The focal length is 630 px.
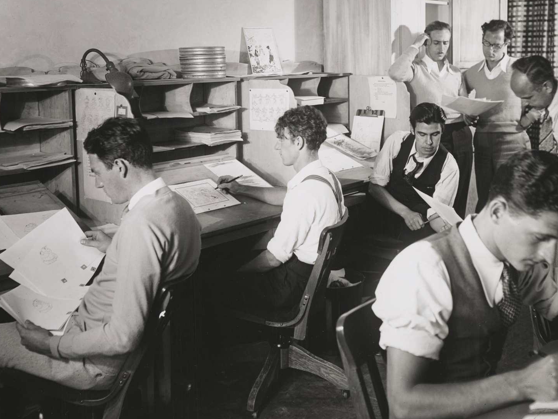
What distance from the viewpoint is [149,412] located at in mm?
2671

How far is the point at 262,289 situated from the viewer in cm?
269

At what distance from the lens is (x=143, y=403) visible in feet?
8.84

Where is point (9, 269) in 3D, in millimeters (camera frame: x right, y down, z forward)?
(-990, 221, 2293)

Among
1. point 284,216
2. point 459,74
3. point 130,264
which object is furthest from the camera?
point 459,74

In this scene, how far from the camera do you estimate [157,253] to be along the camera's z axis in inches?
75.5

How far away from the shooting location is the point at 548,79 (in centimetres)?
334

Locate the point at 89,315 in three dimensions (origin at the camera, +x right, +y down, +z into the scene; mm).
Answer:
(-631, 353, 2081)

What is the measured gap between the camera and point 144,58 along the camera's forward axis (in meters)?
3.62

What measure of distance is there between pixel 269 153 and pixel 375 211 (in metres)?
0.73

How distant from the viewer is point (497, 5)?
5449 millimetres

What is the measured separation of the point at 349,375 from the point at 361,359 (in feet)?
0.21

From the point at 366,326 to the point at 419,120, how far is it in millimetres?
2201

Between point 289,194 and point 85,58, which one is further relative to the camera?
point 85,58

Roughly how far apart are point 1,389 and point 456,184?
2534 millimetres

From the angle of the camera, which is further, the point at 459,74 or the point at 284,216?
the point at 459,74

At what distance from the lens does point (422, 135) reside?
137 inches

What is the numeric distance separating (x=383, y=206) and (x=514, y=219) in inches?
90.6

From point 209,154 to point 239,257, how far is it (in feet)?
3.72

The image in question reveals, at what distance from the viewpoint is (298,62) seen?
485 cm

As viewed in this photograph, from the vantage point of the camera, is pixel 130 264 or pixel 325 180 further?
pixel 325 180

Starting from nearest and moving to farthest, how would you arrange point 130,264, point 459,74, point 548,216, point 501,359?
point 548,216, point 130,264, point 501,359, point 459,74

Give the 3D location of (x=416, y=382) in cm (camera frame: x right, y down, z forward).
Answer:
(28, 35, 127)
